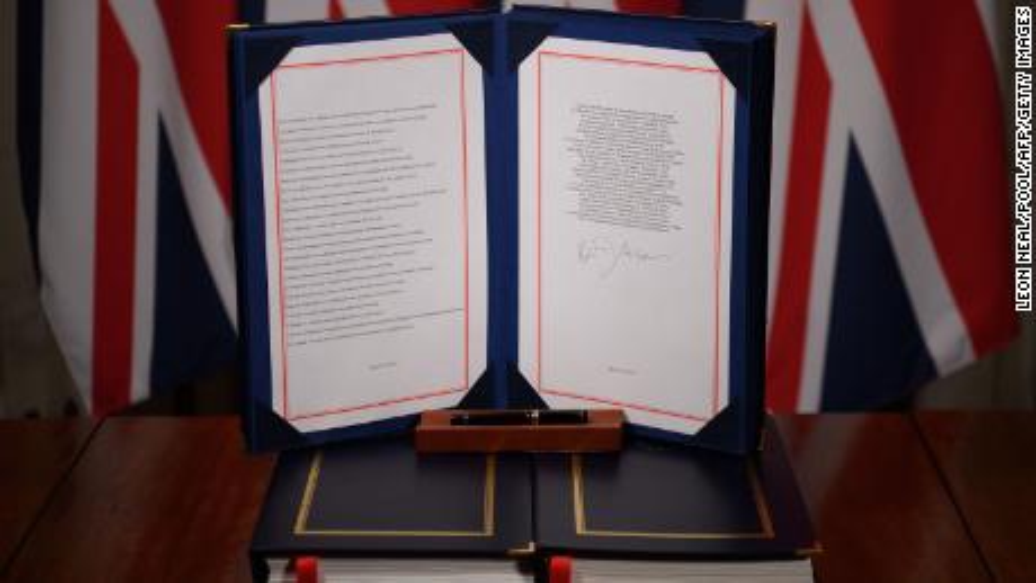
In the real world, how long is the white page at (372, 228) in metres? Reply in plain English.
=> That's around 0.30 m.
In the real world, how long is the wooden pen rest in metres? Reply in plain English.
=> That's around 0.16 m.
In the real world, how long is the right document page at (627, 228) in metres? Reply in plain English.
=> That's around 0.30 m.
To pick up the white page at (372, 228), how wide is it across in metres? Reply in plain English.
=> Around 0.17 m across.
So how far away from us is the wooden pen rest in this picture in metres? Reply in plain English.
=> The camera is 1.85 m from the wooden pen rest.
